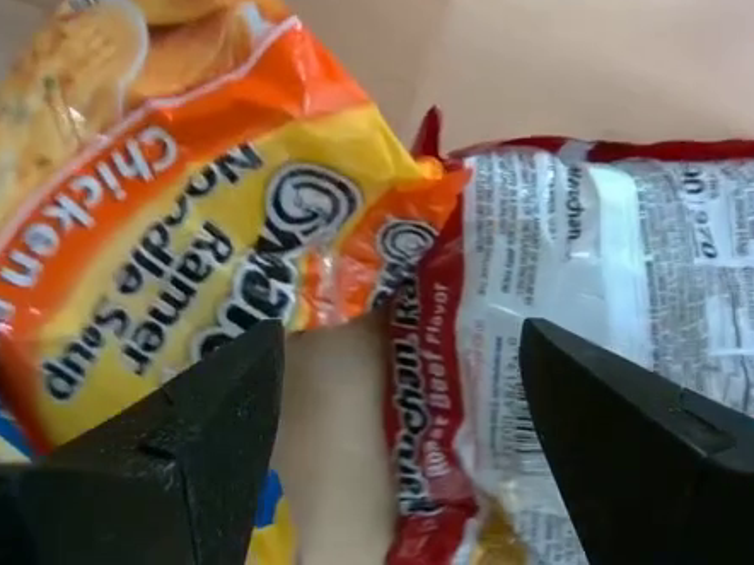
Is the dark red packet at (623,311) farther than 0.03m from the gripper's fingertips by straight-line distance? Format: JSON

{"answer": true}

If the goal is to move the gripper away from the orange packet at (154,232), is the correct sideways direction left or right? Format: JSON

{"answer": "right"}

